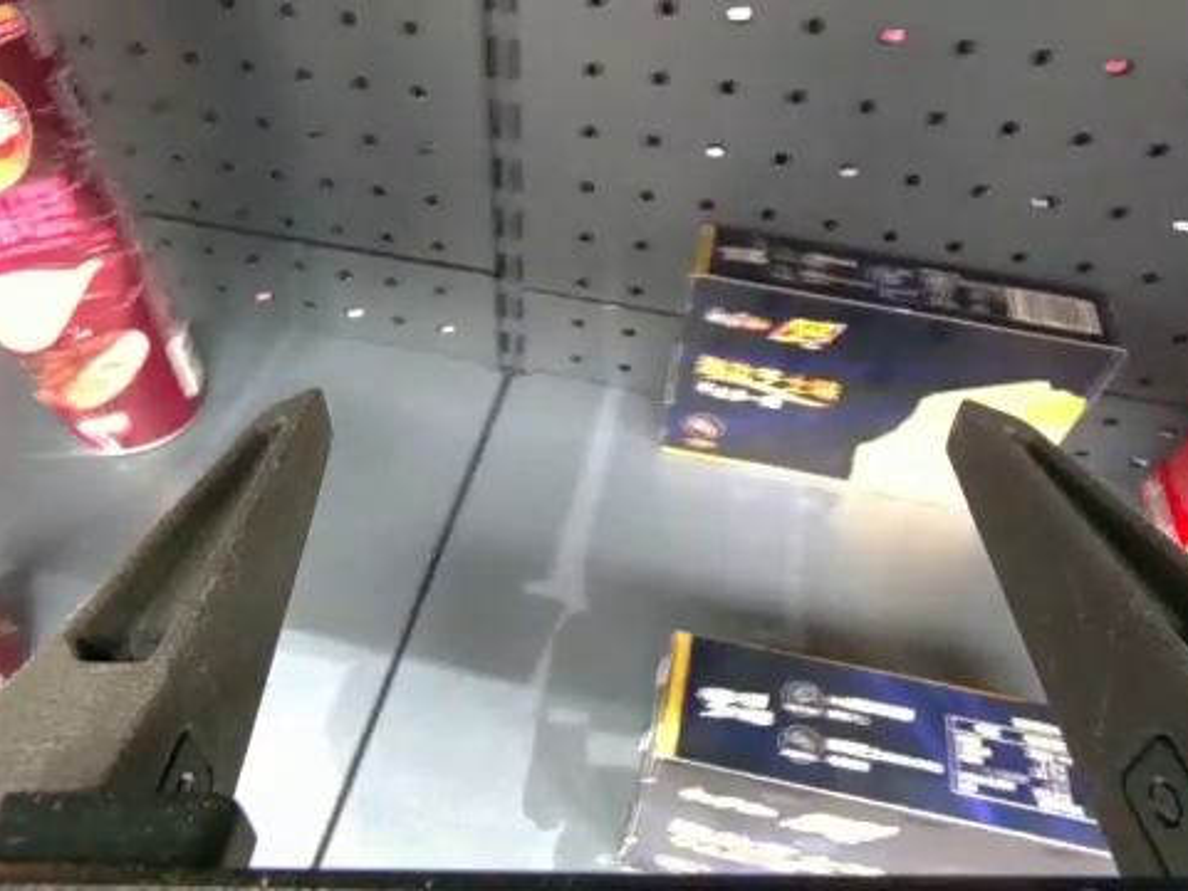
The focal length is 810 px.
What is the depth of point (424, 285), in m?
0.390
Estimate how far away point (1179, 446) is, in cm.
35.7
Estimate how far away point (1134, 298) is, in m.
0.309
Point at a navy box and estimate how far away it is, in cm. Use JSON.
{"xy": [842, 342], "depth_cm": 31.4}
